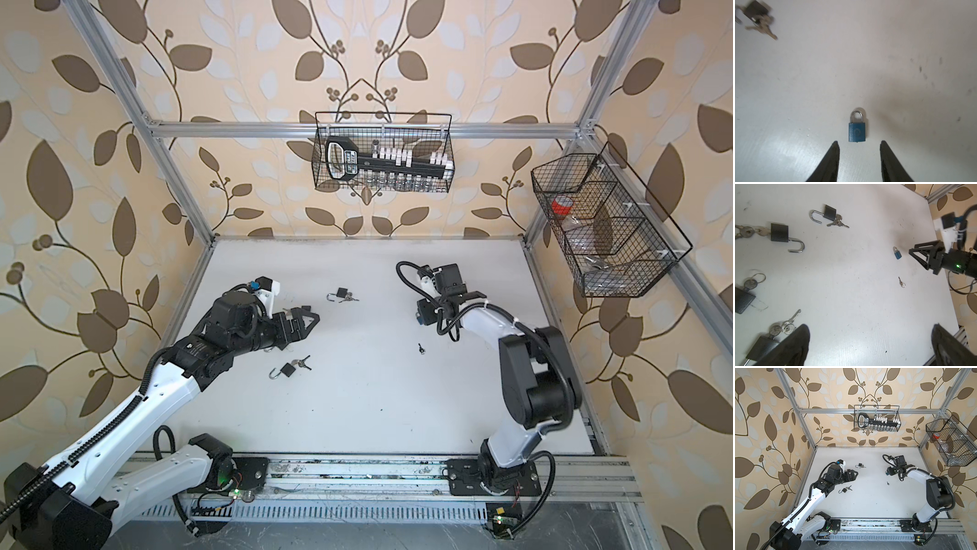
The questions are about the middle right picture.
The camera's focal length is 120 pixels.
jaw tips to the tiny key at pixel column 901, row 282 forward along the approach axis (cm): 29.6
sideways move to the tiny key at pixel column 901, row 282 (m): right 0.111
